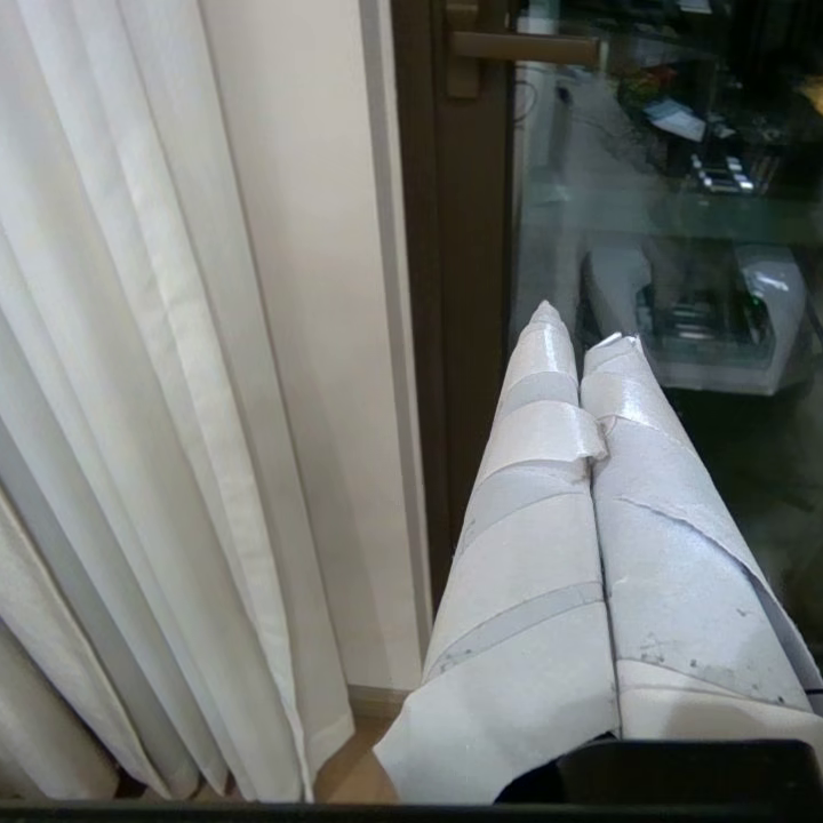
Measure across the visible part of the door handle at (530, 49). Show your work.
Physical size ≈ 11.7 cm
Endpoints: (447, 49), (598, 49)
Size in the image = 598 − 447 = 151 px
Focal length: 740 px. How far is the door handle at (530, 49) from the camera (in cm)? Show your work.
Depth = focal length × physical size ÷ size in the image = 740 × 11.7 ÷ 151 = 57.3 cm
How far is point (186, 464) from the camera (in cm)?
65.9
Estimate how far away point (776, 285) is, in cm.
77.6
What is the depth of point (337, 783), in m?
1.162
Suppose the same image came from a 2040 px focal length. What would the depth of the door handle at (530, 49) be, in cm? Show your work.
Depth = focal length × physical size ÷ size in the image = 2040 × 11.7 ÷ 151 = 158.1 cm
